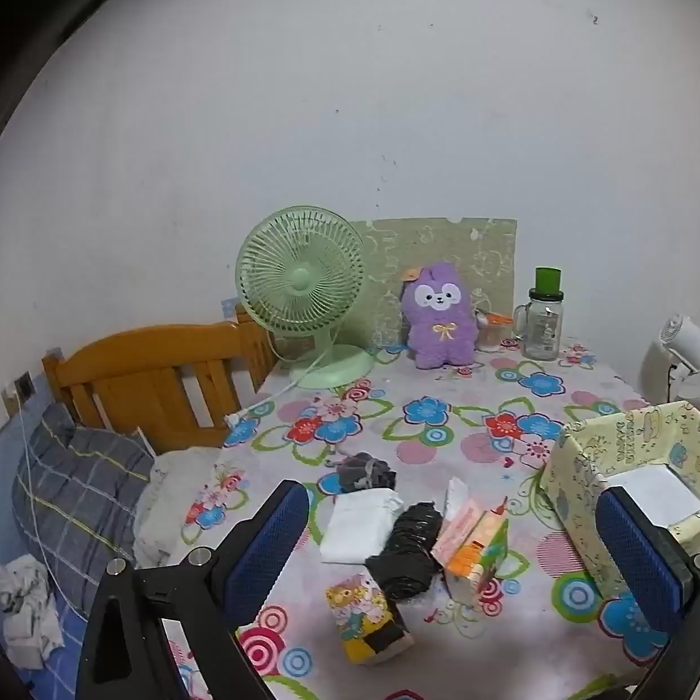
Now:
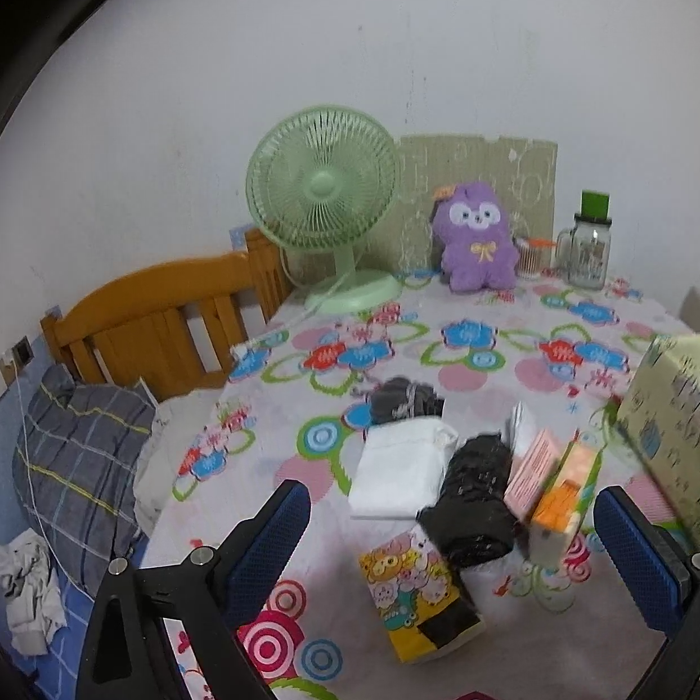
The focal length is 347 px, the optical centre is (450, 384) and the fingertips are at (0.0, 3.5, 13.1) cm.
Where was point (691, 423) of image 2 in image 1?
[586, 495]
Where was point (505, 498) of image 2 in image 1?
[431, 552]
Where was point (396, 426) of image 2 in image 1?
[357, 495]
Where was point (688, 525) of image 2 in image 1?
[592, 575]
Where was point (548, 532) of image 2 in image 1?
[457, 577]
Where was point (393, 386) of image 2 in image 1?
[356, 462]
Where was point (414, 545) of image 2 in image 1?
[363, 582]
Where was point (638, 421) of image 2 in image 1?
[554, 490]
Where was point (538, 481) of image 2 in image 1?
[461, 539]
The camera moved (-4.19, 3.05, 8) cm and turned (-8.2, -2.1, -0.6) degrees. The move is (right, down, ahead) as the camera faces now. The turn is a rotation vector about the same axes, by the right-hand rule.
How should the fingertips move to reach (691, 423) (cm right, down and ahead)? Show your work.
Match in image 1: (586, 495)
Lens distortion: too large to triangulate
Depth by eye ≈ 20.0 cm
Right of the camera ≈ 17.0 cm
Down from the camera ≈ 2.7 cm
From the fingertips = (right, down, depth) - fingertips = (17.0, 2.7, 20.0) - (0.0, 3.5, 13.1) = (17.0, -0.8, 6.9) cm
Between the fingers? no
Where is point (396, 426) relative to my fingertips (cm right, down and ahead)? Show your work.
Match in image 1: (357, 495)
Lens distortion: too large to triangulate
Depth by eye ≈ 28.1 cm
Right of the camera = (x - centre x) × depth / focal length = (396 - 450) × 28.1 / 347 = -4.4 cm
Down from the camera = (y - centre y) × depth / focal length = (426 - 384) × 28.1 / 347 = 3.4 cm
From the fingertips = (right, down, depth) - fingertips = (-4.4, 3.4, 28.1) - (0.0, 3.5, 13.1) = (-4.4, -0.1, 15.0) cm
Between the fingers? no
